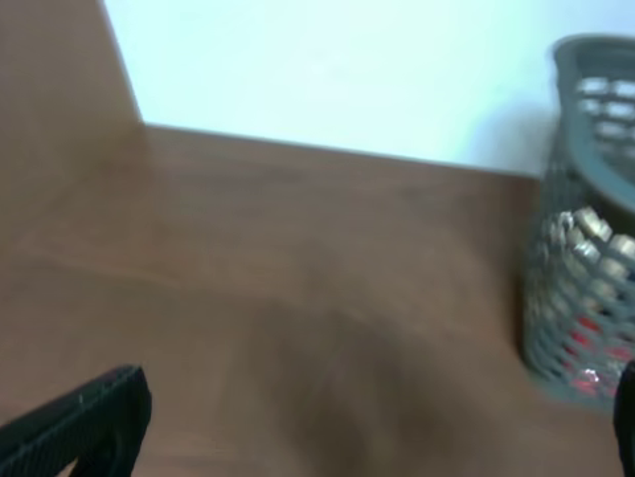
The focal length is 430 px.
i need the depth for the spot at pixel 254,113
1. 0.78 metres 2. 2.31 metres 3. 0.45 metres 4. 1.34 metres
1.
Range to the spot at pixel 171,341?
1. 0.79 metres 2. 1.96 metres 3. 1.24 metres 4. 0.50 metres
4.
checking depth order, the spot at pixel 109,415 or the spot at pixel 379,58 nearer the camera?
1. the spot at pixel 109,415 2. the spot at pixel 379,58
1.
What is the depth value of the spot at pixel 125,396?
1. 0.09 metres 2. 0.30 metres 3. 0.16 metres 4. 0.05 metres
1.
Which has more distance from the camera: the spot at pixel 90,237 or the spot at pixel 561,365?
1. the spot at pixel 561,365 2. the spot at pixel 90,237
2.
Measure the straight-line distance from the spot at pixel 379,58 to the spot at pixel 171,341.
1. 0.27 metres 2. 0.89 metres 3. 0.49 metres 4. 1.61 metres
3.
